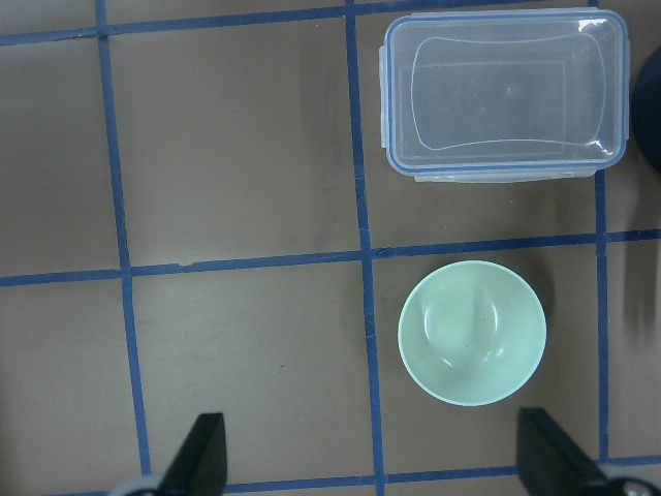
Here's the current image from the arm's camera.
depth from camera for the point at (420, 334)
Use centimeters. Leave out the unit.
48.3
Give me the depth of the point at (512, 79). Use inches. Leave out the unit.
15.6
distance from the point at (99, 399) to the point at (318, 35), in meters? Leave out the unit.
0.434
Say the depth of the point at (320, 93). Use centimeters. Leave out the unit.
47.4
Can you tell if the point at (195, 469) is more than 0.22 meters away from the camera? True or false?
False.
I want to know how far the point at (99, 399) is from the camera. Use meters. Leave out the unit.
0.502
